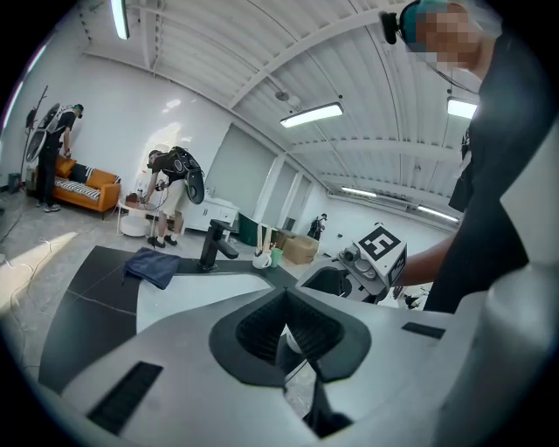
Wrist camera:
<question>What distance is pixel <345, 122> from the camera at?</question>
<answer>~70.1 in</answer>
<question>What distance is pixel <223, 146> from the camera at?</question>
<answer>~101.2 in</answer>
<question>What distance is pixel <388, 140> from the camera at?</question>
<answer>~64.9 in</answer>
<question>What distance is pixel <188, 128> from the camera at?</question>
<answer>~75.9 in</answer>
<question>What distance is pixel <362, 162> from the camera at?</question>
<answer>~102.9 in</answer>
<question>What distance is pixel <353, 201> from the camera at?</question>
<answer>~162.5 in</answer>
